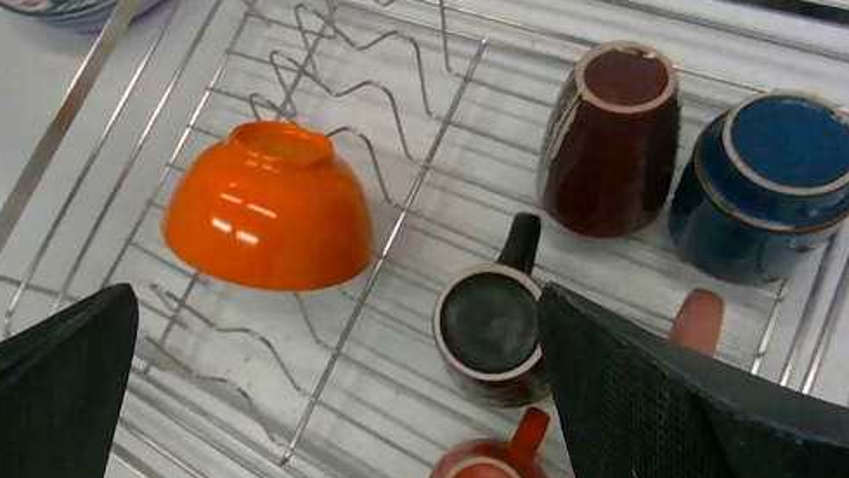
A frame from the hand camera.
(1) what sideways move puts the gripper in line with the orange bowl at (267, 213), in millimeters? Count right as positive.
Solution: -32
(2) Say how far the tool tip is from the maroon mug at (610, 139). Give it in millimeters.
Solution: 190
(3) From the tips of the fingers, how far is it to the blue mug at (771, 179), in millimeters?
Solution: 203
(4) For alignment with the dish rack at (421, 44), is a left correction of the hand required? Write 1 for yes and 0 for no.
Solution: 0
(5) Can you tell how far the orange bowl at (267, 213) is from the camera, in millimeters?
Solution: 327
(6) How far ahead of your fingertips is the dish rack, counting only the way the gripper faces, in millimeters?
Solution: 288
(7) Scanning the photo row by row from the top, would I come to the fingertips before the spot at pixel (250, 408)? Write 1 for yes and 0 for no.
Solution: 1
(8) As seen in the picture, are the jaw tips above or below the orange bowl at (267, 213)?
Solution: below
